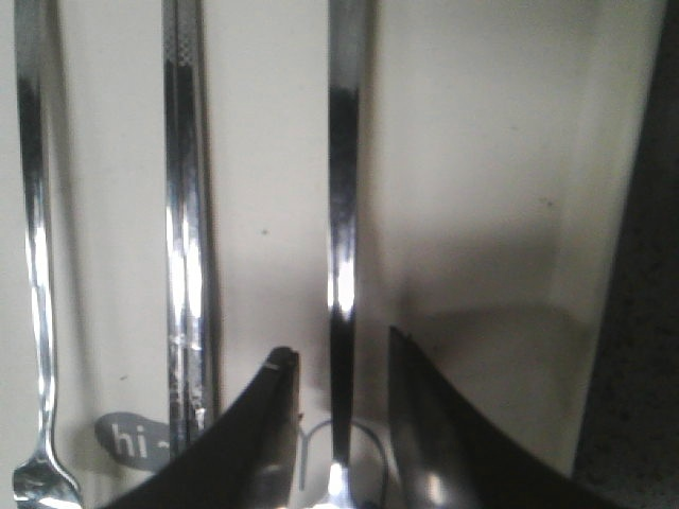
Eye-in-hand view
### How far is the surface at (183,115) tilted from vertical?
89 degrees

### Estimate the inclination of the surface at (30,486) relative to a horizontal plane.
5 degrees

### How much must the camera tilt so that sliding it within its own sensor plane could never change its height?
18 degrees

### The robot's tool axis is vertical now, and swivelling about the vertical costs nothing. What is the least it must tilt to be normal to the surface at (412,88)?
1 degree

